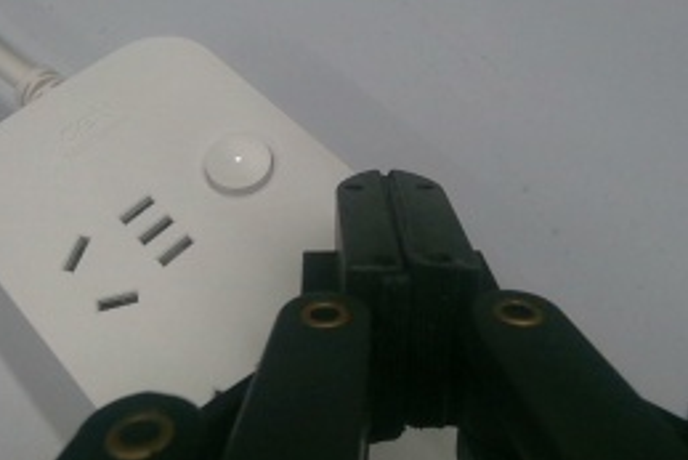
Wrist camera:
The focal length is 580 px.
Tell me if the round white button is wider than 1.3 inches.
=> nope
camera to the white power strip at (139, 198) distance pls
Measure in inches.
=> about 5 inches
